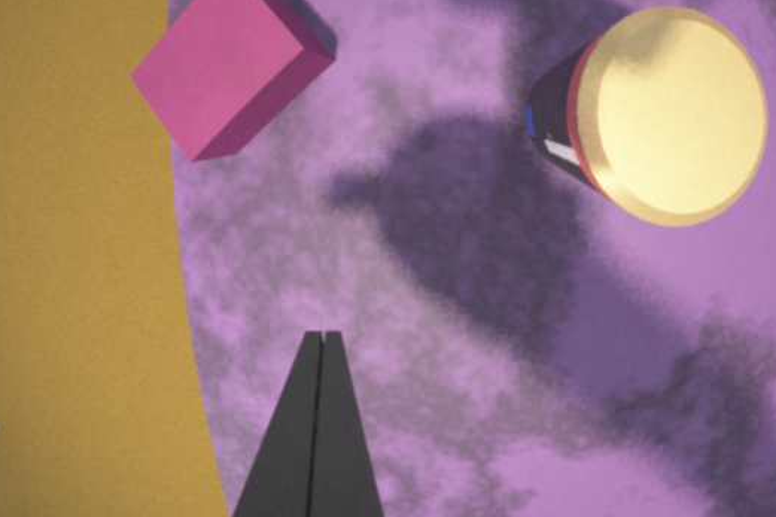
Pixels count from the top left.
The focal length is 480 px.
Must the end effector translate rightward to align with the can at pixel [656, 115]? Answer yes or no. yes
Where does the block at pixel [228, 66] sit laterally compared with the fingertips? left: 0.052 m
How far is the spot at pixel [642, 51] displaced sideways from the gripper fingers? right: 0.072 m
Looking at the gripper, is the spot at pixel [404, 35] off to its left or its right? right
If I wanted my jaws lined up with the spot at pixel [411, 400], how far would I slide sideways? right: 0.037 m
